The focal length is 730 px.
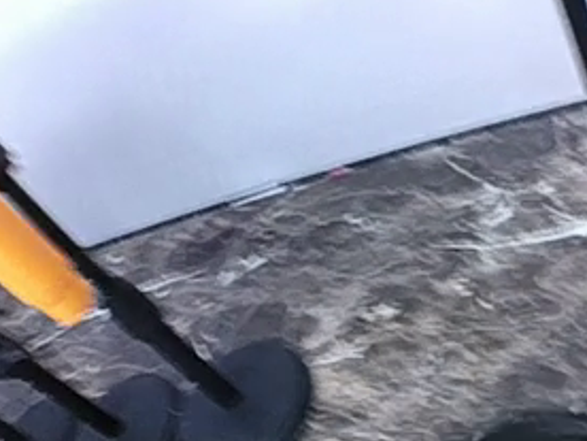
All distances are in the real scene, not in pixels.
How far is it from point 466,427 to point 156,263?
1.296 ft

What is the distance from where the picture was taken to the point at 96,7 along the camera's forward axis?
607mm

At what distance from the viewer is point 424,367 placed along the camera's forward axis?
0.450 m

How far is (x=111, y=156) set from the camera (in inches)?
28.86

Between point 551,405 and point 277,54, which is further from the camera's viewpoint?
point 277,54

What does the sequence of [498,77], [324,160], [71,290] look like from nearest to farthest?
[71,290] → [498,77] → [324,160]

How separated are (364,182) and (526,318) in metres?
0.224

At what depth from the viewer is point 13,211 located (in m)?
0.345

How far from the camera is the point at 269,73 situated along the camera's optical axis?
0.624 metres

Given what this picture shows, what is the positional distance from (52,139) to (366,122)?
13.01 inches

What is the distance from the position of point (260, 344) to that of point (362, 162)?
0.735ft

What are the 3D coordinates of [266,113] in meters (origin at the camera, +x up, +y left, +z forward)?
(0.096, 0.025, 0.656)

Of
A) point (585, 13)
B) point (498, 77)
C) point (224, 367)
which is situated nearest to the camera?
point (585, 13)

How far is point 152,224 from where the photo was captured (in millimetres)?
798

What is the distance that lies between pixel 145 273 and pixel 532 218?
1.267 feet

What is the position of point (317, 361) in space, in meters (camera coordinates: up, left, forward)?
(-0.098, -0.017, 0.504)

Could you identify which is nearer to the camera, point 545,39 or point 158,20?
point 545,39

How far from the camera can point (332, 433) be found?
1.485ft

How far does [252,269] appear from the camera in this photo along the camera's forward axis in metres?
0.620

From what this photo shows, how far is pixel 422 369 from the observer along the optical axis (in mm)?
451

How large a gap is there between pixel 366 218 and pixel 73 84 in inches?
12.41

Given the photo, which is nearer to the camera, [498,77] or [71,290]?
[71,290]

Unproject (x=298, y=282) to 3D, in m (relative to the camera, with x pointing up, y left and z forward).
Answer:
(-0.049, -0.004, 0.575)
